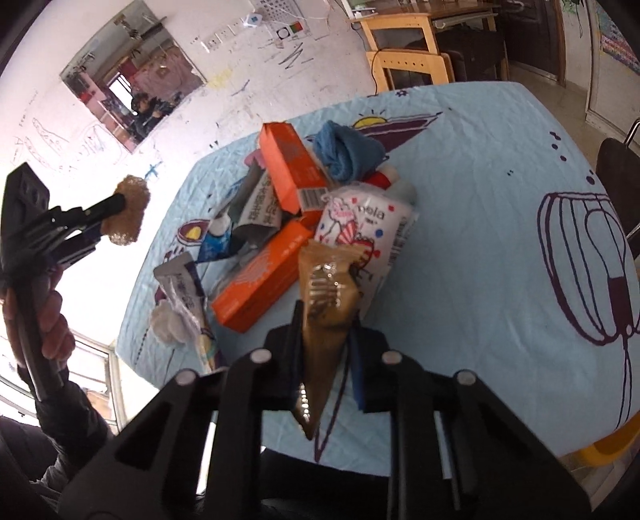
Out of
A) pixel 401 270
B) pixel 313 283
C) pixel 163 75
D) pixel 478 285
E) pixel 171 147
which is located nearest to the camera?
pixel 313 283

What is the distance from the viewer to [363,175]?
169 millimetres

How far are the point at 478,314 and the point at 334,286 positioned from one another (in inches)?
3.48

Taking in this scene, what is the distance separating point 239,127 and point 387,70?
1097 mm

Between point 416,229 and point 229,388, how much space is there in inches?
5.83

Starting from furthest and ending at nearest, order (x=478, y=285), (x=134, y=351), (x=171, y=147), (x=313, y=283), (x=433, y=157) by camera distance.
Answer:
(x=171, y=147) → (x=134, y=351) → (x=433, y=157) → (x=478, y=285) → (x=313, y=283)

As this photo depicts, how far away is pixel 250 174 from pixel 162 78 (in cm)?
133.8

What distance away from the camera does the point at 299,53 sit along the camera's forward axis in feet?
3.751

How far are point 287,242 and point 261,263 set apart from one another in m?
0.024

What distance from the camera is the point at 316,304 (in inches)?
3.74

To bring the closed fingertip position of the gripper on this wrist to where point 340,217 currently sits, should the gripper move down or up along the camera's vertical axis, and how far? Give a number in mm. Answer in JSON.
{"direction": "up", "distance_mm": 57}

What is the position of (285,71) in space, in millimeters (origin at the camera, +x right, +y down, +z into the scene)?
(-237, -1099, 1188)

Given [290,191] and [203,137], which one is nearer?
[290,191]

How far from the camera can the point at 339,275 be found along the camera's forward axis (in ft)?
0.334

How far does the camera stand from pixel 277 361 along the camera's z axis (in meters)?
0.079

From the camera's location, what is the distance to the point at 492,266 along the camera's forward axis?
127mm

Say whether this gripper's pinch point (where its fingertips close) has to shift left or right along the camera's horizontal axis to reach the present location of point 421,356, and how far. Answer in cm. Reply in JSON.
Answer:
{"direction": "right", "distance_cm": 5.2}

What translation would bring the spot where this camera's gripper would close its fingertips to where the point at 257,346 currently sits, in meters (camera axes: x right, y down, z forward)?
(-0.049, 0.031, 0.035)

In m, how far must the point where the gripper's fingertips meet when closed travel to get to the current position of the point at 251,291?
0.061

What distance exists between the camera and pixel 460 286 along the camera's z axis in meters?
0.130

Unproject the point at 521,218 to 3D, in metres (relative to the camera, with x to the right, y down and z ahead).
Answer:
(0.138, -0.024, 0.131)

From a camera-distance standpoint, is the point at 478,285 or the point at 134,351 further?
the point at 134,351

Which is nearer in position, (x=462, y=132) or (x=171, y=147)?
(x=462, y=132)

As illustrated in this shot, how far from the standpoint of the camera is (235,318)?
160mm

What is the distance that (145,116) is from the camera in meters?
0.919

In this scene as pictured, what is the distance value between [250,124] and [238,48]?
0.503 m

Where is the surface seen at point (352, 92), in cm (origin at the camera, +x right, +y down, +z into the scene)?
(20.1, -114.3, 148.4)
